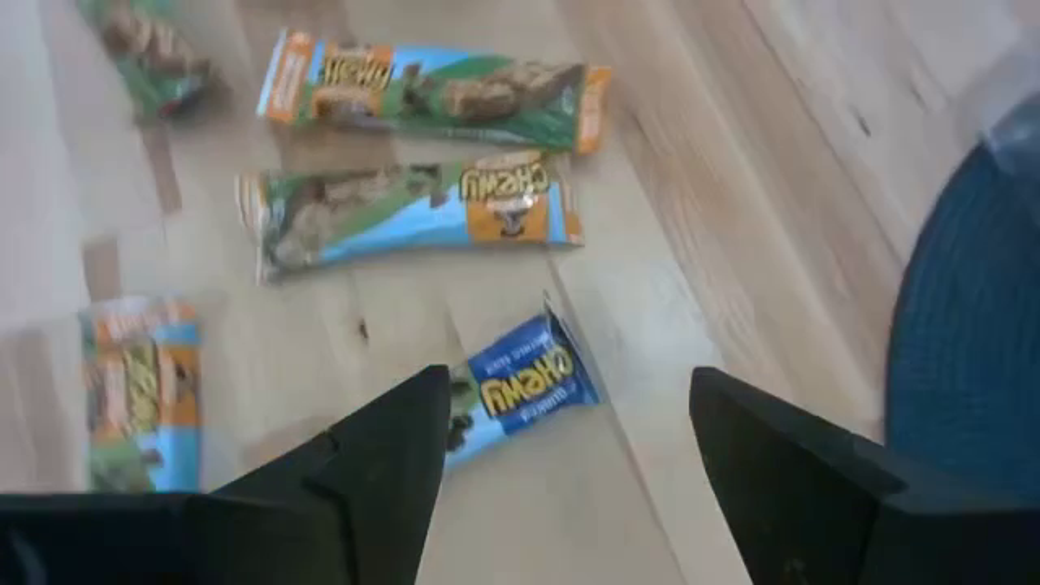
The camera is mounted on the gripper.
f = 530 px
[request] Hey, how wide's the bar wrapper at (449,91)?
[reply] 34 millimetres
